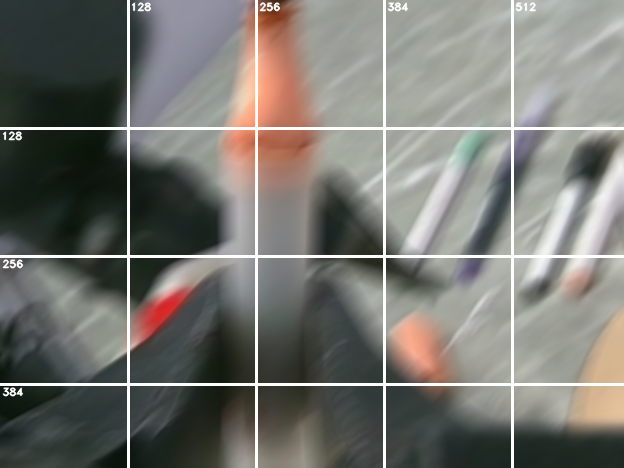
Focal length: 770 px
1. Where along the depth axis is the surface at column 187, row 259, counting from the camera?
11.3 inches
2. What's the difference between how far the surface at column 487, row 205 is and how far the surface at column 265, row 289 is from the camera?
13.4 inches
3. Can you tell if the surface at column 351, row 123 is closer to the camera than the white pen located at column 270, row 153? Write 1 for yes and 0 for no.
0
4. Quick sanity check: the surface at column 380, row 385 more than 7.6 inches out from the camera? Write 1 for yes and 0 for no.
0
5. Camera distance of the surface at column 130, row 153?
11.5 inches
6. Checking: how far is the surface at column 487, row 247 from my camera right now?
17.9 inches
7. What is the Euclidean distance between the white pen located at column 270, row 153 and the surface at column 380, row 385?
1.6 inches
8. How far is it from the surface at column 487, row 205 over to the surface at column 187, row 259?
9.2 inches
